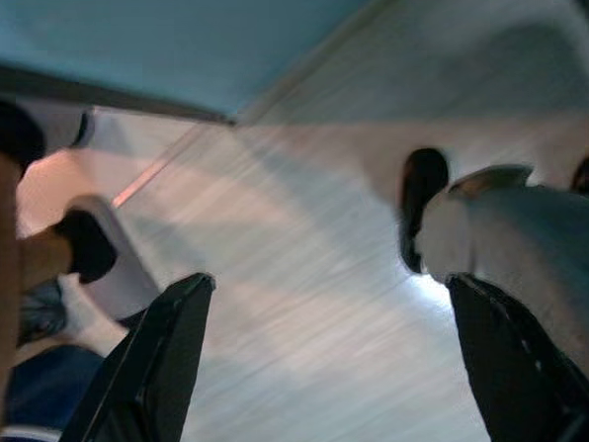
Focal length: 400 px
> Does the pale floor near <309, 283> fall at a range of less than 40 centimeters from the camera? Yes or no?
No.
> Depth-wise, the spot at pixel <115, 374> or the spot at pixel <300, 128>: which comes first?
The spot at pixel <115, 374>.
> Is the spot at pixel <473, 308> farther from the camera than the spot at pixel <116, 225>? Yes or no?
No.
